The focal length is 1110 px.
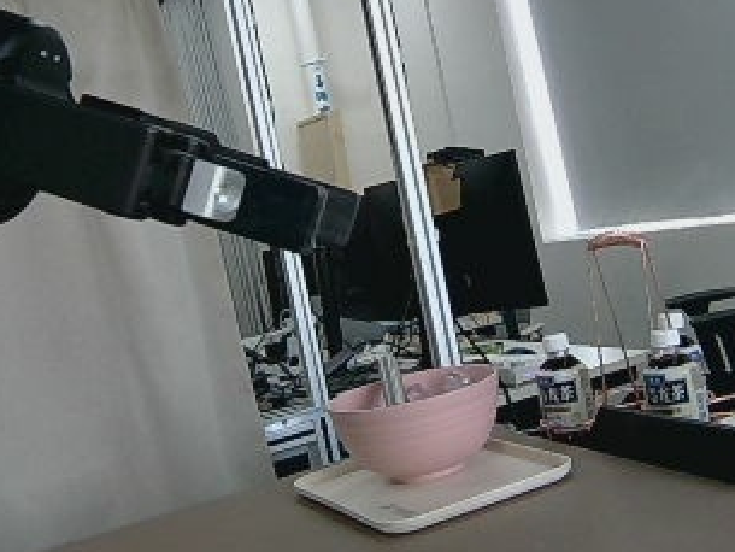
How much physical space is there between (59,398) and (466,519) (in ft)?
3.329

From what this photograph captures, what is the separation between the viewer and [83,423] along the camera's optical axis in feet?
6.240

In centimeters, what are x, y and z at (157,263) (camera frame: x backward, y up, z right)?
(-195.6, 2.2, -36.0)

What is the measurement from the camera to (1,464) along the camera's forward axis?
185.4 cm

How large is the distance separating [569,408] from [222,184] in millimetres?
973

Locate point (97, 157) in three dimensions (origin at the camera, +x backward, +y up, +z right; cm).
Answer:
(-37.3, 3.9, -8.9)

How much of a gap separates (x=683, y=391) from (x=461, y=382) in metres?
0.273

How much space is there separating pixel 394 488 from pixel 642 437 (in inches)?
10.93

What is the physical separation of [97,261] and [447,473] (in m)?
0.915

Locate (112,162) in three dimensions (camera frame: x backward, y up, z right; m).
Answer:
(-0.372, 0.037, -0.084)

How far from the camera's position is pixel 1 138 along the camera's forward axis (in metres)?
0.381

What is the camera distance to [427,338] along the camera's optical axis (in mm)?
1498

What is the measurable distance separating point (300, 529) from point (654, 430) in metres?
0.374

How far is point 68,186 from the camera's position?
0.378 metres

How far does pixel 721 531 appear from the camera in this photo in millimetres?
876

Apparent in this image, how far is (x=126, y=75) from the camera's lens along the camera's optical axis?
77.43 inches

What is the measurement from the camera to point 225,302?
199.4 centimetres

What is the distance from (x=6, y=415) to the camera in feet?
6.095
